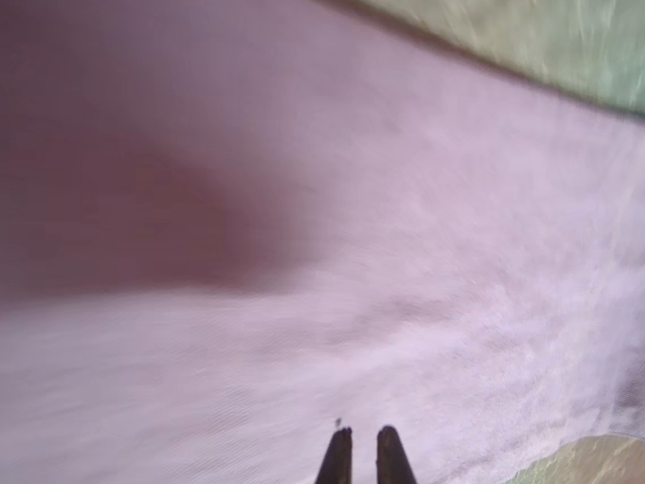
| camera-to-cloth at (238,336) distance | 13.1 cm |
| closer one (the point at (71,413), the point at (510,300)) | The point at (71,413) |
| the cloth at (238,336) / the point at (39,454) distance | 5.8 cm |
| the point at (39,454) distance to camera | 11.6 cm |
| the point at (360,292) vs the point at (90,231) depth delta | 3.7 cm |
